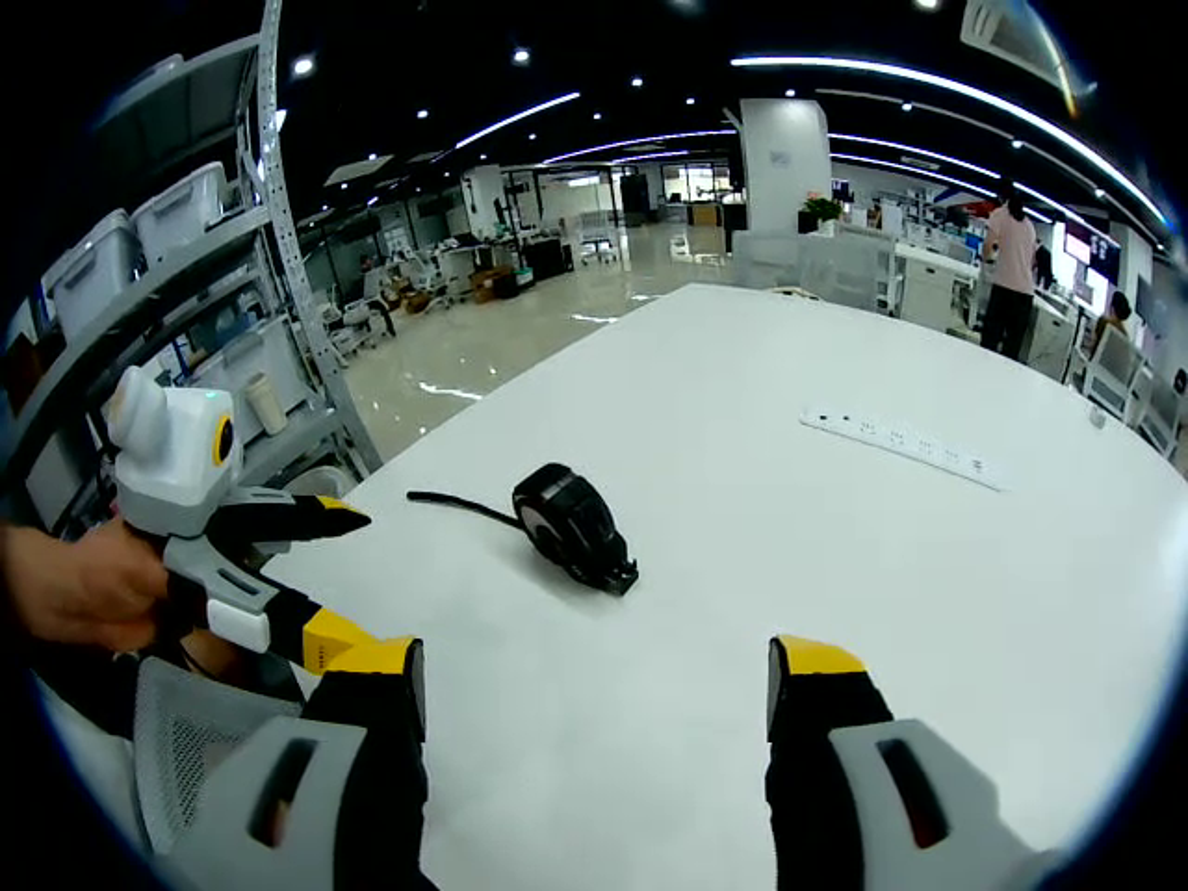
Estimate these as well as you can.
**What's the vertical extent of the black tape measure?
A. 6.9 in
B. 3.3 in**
B

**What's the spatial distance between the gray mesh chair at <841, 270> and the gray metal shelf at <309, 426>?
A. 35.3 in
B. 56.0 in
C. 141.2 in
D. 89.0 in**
B

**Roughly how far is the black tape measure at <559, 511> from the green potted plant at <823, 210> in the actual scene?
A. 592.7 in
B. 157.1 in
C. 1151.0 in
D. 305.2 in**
B

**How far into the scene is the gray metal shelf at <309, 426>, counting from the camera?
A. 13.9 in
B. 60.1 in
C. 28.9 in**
C

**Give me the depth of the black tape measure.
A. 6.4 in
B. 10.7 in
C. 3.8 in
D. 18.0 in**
B

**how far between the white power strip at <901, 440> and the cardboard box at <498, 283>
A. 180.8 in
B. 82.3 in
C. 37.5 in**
A

